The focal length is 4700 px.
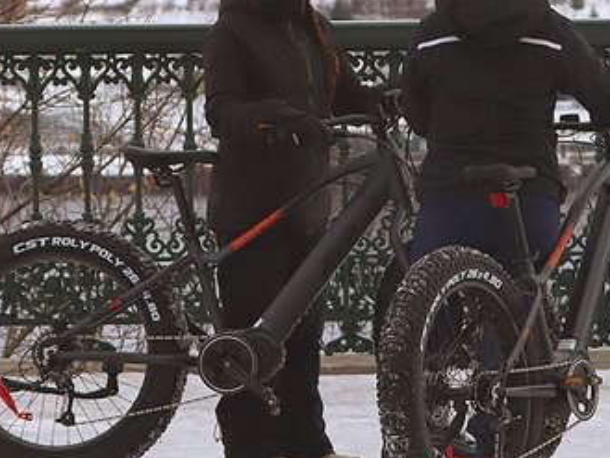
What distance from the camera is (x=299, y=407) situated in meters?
13.9

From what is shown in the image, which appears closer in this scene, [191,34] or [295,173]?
[295,173]

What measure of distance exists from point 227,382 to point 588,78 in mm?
1302

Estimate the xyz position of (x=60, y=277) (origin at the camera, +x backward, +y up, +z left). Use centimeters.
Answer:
(-1507, -15, 78)

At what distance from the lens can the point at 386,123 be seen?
43.6 ft

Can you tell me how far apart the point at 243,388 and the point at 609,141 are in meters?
1.23

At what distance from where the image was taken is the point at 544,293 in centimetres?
1237

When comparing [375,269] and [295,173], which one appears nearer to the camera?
[295,173]

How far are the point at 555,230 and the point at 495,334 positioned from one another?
63cm

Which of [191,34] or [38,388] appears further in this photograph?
[191,34]

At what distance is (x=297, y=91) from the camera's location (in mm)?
13582

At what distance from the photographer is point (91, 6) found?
40824 millimetres

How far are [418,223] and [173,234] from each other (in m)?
5.54

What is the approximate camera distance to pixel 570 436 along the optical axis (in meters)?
15.1

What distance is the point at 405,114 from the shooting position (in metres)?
12.8

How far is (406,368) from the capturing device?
11.6m

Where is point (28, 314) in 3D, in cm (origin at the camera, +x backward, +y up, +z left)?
(-1734, -31, 102)

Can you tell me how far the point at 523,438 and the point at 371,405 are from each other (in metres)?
4.28

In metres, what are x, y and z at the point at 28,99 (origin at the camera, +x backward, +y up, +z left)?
(-18.31, 0.51, 1.07)

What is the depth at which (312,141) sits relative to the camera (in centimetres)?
1302

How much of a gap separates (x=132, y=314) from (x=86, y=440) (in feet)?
1.46
